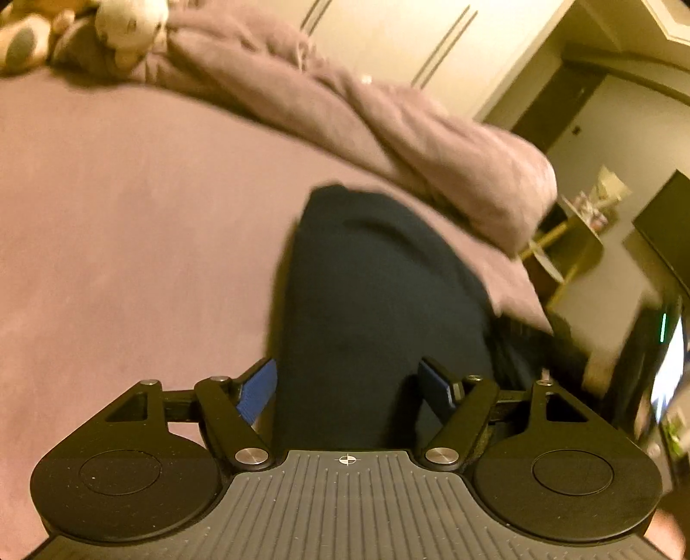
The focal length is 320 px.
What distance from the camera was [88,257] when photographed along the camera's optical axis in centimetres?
21.5

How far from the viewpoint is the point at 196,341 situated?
0.740 feet

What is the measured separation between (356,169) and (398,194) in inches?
3.88

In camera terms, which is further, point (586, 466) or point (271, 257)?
point (271, 257)

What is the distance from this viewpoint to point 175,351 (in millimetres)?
211

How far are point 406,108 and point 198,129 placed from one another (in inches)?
16.87

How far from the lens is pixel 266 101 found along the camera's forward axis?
0.536 meters

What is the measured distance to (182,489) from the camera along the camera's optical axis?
1.82 inches

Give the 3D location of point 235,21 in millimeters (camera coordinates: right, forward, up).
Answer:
(-251, 507, 594)

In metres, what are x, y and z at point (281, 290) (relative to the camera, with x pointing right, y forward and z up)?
(-0.063, 0.306, -0.005)

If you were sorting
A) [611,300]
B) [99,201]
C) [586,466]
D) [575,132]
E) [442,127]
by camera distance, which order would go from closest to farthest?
[586,466]
[99,201]
[442,127]
[611,300]
[575,132]

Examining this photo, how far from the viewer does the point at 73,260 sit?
0.670 feet

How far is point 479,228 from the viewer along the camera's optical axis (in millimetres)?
683

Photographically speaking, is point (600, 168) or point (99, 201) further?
point (600, 168)

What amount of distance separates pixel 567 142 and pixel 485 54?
139.0 centimetres

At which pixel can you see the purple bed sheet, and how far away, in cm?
(129, 224), 26.3 cm

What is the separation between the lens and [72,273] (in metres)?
0.197

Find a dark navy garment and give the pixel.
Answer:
(370, 301)

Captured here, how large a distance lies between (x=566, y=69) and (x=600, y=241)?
8.263ft
